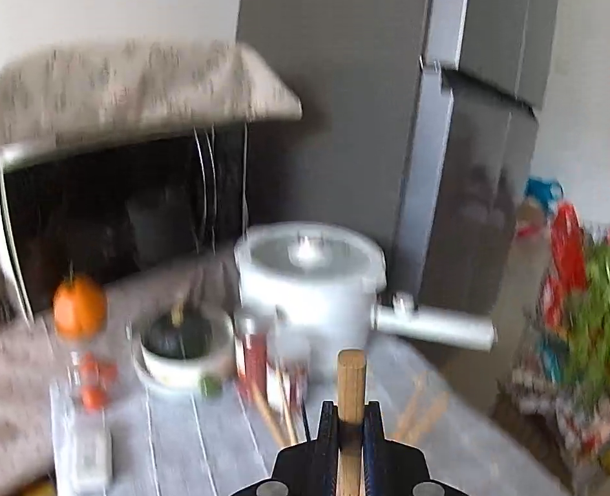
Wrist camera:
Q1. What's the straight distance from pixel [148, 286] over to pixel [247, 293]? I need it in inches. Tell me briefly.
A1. Straight-line distance, pixel [148, 286] to pixel [247, 293]: 9.5 in.

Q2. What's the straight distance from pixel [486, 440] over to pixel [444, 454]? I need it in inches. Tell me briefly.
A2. Straight-line distance, pixel [486, 440] to pixel [444, 454]: 3.0 in.

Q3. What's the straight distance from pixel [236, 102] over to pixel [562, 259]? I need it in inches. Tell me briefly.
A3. Straight-line distance, pixel [236, 102] to pixel [562, 259]: 24.1 in.

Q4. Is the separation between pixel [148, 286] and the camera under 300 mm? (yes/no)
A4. No.

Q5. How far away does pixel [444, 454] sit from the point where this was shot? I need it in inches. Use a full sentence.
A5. The z-distance from the camera to pixel [444, 454] is 18.0 in.

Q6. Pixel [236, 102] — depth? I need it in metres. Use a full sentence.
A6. From where the picture was taken, pixel [236, 102] is about 0.644 m away.

